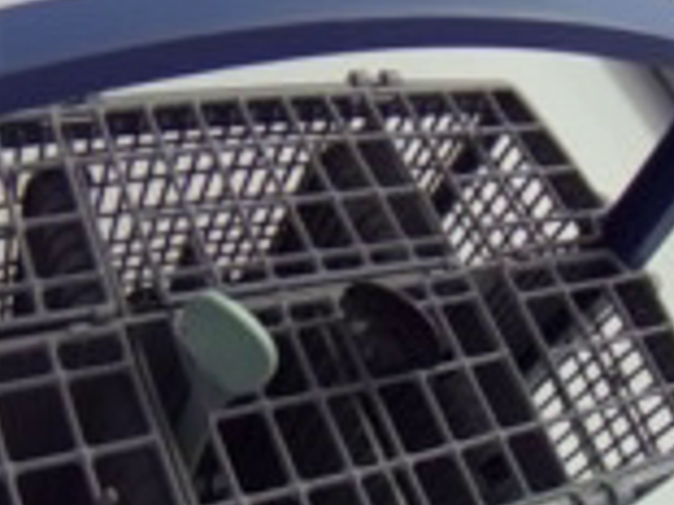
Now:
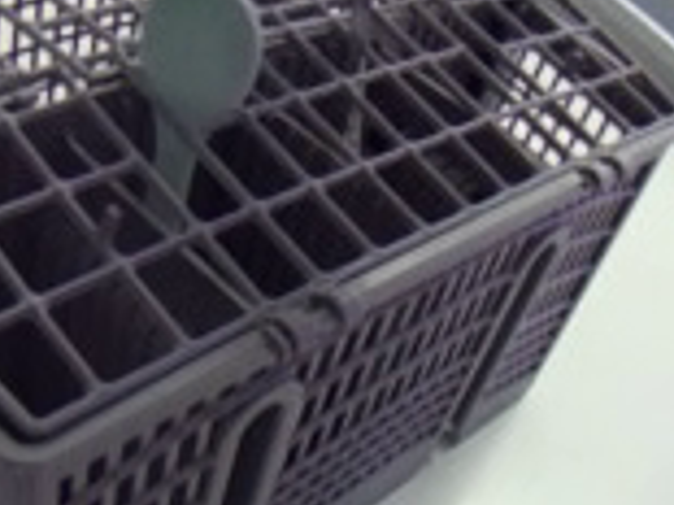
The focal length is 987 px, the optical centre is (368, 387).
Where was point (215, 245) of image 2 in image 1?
out of view
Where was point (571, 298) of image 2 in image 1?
out of view
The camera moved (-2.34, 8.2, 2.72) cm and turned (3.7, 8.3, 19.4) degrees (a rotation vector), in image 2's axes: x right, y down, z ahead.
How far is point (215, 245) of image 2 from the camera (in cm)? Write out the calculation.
In image 1: out of view, so can't triangulate
Depth ≈ 17.2 cm
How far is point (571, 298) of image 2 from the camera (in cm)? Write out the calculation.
In image 1: out of view, so can't triangulate
Depth ≈ 31.4 cm
